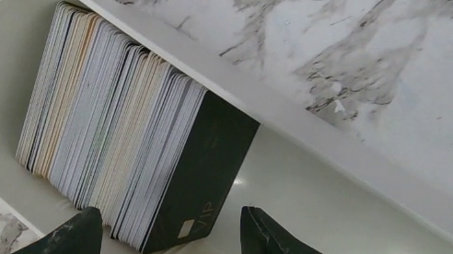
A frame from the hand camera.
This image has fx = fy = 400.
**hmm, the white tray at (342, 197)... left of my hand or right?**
From the hand's current position, the white tray at (342, 197) is to the right.

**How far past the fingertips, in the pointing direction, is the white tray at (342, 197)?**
Counting only the direction the gripper points, the white tray at (342, 197) is ahead of the jaw tips by 0.034 meters.

